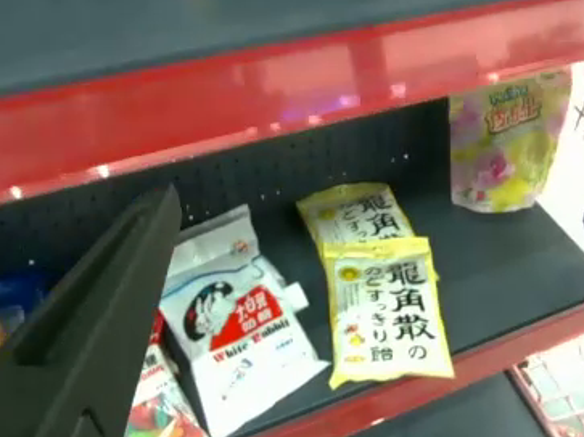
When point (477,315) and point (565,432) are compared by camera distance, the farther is point (565,432).
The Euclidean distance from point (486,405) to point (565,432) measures one hundred forty millimetres.
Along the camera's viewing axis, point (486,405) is nine hundred six millimetres out.
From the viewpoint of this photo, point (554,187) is seven hundred thirty-seven millimetres away.
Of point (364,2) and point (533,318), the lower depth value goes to point (364,2).
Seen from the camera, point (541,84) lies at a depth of six hundred thirty-nine millimetres.
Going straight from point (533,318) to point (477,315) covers sixty-six millimetres.
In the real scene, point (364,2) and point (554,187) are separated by five hundred ninety-eight millimetres, point to point.
